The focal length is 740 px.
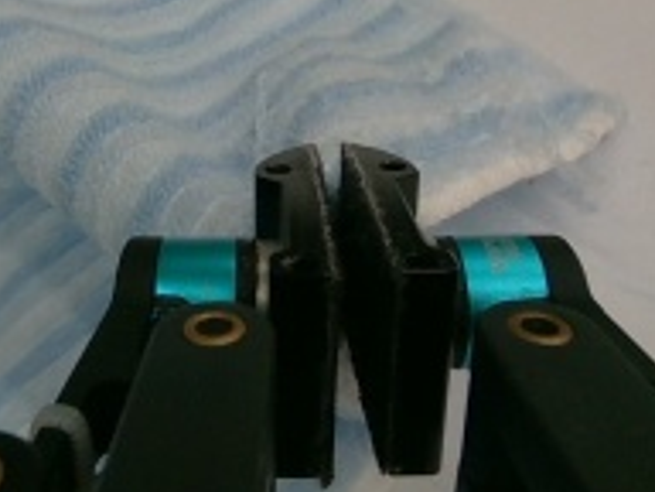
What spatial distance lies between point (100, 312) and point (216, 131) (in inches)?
1.91

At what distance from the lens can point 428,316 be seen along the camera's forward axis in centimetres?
8.1

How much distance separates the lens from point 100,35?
190 millimetres

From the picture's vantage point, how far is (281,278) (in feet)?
0.268

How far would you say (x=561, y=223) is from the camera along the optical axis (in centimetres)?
17.2

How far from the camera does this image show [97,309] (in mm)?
160

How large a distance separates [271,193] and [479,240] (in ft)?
0.091

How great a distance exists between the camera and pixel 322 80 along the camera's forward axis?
0.575 feet

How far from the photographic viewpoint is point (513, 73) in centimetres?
18.6

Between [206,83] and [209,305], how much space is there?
12.0 centimetres

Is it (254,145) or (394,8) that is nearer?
(254,145)

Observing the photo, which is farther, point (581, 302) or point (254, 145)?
point (254, 145)

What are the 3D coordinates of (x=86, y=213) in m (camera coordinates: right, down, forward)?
(-0.052, -0.007, 0.157)

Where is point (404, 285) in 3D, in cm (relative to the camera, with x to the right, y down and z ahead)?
(0.8, 0.4, 8.0)

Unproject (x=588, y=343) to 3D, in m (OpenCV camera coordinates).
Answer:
(0.023, 0.009, 0.071)

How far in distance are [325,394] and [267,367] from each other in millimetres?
21

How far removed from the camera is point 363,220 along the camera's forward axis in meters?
0.094

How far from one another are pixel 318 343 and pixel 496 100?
112mm

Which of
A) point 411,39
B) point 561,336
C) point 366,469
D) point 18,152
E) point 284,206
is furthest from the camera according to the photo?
point 411,39

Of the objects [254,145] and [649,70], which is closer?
[254,145]

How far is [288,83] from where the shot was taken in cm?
17.7

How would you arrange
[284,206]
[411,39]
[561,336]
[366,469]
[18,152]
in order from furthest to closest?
[411,39]
[18,152]
[366,469]
[284,206]
[561,336]
